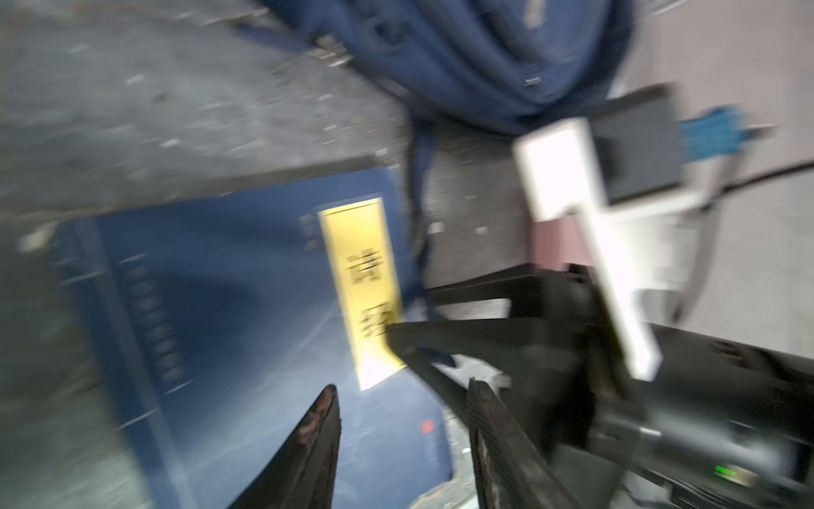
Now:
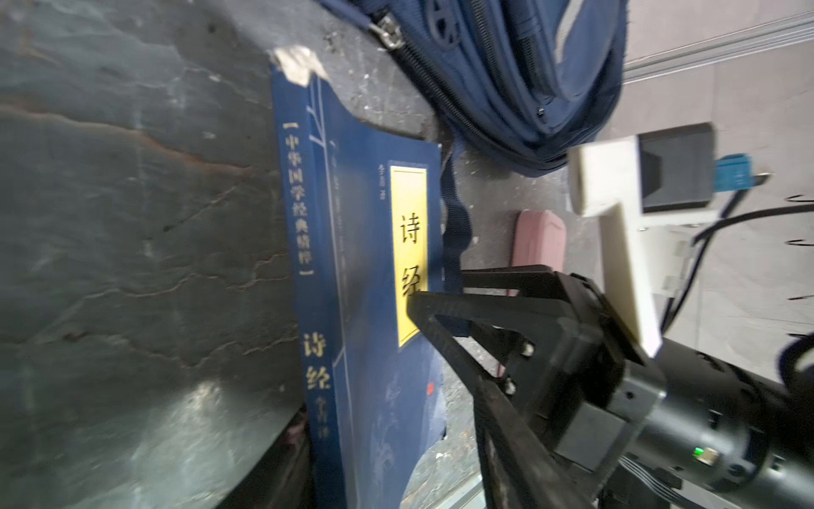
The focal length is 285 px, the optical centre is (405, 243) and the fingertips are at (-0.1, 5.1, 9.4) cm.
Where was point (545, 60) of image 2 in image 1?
[514, 30]
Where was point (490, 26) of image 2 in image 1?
[441, 13]
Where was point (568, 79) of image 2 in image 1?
[558, 39]
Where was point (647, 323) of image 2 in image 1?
[633, 332]
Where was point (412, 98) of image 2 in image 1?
[381, 104]
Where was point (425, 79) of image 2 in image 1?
[387, 84]
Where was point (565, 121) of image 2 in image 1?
[570, 83]
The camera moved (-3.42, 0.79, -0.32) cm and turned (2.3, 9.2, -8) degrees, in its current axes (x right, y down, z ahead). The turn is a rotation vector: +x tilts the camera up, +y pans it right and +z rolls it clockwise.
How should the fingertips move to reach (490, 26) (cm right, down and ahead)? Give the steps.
Same point in image 1: (441, 13)
Lens distortion: small
With the camera's turn undone = (441, 13) rotated by (-2.3, -9.2, 8) degrees = (424, 38)
Parallax in x = 424 - 490 = -66 px
Pixels from centre = 424 - 405 = 19 px
Depth = (focal length * move right - pixels from centre * move ahead) / parallax = (285 * (-3.42) - 19 * (-0.32)) / (-66) = (-974.7 - (-6.08)) / (-66) = -968.62 / (-66) = 14.7 cm
Right of the camera ≈ 4.4 cm
Down from the camera ≈ -10.5 cm
From the fingertips = (right, down, depth) - fingertips = (4.4, -10.5, 14.7) - (-0.1, 5.1, 9.4) = (4.5, -15.6, 5.3) cm
If I closed now, would that point be between the fingertips? no
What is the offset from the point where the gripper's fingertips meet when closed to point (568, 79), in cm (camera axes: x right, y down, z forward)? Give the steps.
Same point in image 1: (558, 39)
Lens distortion: small
With the camera's turn undone = (558, 39) rotated by (-2.3, -9.2, 8) degrees = (523, 88)
Parallax in x = 523 - 568 = -45 px
Pixels from centre = 523 - 405 = 118 px
Depth = (focal length * move right - pixels from centre * move ahead) / parallax = (285 * (-3.42) - 118 * (-0.32)) / (-45) = (-974.7 - (-37.76)) / (-45) = -936.94 / (-45) = 20.8 cm
Right of the camera ≈ 11.9 cm
Down from the camera ≈ -11.2 cm
From the fingertips = (right, down, depth) - fingertips = (11.9, -11.2, 20.8) - (-0.1, 5.1, 9.4) = (12.0, -16.3, 11.4) cm
If I closed now, would that point be between the fingertips? no
